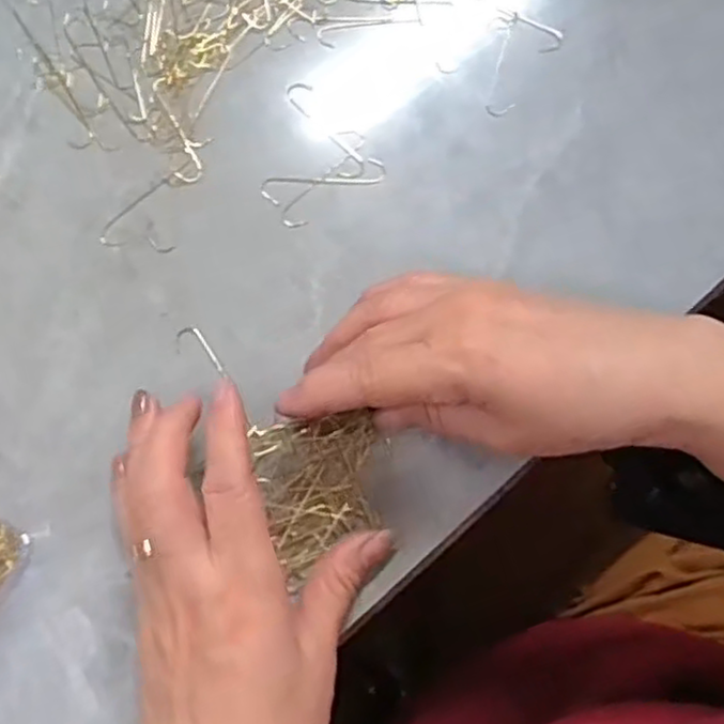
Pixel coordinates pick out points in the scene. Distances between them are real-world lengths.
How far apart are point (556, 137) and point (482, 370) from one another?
163 millimetres

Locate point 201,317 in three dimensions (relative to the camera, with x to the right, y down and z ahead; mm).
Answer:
(-76, -24, 352)

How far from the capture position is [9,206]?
362mm

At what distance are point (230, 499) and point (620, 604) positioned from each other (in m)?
0.31

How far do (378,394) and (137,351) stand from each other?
12.8 centimetres

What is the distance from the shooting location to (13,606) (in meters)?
0.33

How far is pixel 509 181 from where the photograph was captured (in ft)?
1.21

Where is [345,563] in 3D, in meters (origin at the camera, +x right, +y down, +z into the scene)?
(-0.007, 0.076, 0.318)

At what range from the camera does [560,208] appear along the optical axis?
1.205 feet

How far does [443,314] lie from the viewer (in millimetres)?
291

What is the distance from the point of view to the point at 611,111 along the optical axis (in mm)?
378

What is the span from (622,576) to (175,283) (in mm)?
330

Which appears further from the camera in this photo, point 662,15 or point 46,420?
point 662,15

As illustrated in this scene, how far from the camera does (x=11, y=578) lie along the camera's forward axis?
32.9 centimetres

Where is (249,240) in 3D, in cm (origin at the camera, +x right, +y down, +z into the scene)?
(-5.6, -6.3, 36.0)

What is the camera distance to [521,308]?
0.29m

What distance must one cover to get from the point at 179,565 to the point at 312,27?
0.913 ft

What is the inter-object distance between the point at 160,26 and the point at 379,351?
0.23m

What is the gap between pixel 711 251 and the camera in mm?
364
